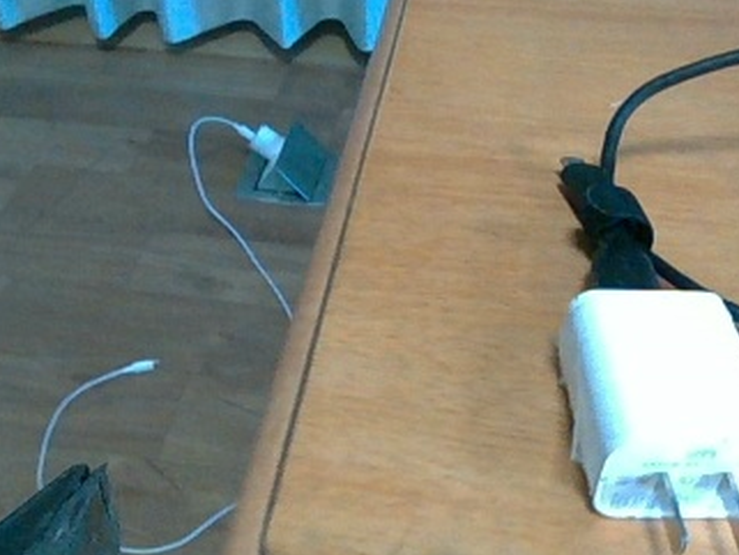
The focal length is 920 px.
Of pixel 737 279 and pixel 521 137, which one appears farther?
pixel 521 137

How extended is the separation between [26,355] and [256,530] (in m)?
0.859

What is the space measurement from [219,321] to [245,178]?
288mm

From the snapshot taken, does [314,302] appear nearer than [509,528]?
No

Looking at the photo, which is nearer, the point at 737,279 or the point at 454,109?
the point at 737,279

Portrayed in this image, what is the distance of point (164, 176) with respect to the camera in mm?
1253

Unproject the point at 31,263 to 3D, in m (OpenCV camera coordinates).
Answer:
(-0.401, -0.016, 1.096)

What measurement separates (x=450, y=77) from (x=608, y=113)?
0.061 m

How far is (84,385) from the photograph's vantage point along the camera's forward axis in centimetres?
94.5

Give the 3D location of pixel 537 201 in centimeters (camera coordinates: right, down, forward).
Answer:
(5.2, -2.3, 28.4)

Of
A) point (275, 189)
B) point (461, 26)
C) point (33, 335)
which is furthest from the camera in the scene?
point (275, 189)

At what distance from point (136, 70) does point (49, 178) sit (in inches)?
12.86

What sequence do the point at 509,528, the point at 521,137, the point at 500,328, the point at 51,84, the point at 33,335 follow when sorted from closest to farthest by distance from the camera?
the point at 509,528 → the point at 500,328 → the point at 521,137 → the point at 33,335 → the point at 51,84

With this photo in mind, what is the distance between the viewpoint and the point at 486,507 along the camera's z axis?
0.192 m

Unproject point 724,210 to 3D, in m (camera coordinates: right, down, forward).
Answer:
(0.110, -0.021, 0.283)

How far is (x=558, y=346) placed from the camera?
233 millimetres

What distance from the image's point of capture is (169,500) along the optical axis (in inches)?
32.92

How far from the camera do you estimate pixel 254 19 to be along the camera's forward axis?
1.503 metres

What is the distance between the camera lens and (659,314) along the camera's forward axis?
0.682 ft

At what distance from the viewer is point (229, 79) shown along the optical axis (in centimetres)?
148.5

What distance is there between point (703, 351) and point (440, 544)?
71 millimetres

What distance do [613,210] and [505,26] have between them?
162mm

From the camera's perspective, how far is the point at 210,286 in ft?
3.525
